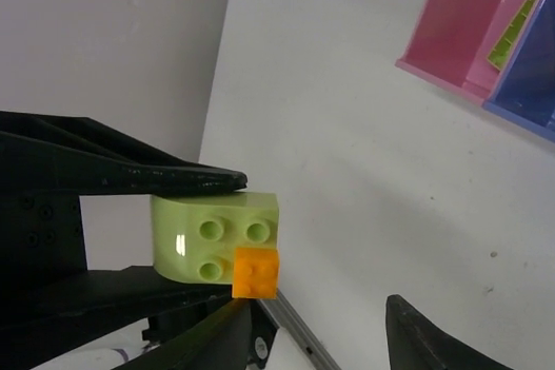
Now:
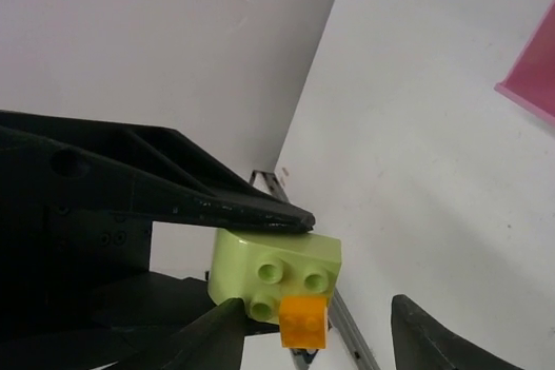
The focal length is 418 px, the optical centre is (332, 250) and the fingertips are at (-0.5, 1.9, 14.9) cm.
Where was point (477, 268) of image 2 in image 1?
[410, 241]
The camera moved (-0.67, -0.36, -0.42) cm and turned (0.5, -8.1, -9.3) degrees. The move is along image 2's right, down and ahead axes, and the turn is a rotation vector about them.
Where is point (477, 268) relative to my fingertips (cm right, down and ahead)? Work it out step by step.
In image 1: (410, 241)
Lens distortion: small
Corrected for the turn = (410, 241) rotated by (-0.5, 8.1, 9.3) degrees = (473, 262)
Shift in y = 262 - 268 = -6 px, too small to triangulate
Depth ~ 35.7 cm
Right of the camera = (x - centre x) * depth / focal length = (477 - 332) * 35.7 / 418 = 12.4 cm
Down from the camera = (y - centre y) * depth / focal length = (268 - 250) * 35.7 / 418 = 1.5 cm
Offset = (right, down, depth) - fingertips = (12.4, 1.5, 35.7) - (-0.5, 1.9, 14.9) = (12.9, -0.4, 20.8) cm
If I closed now, would that point be between the fingertips? no
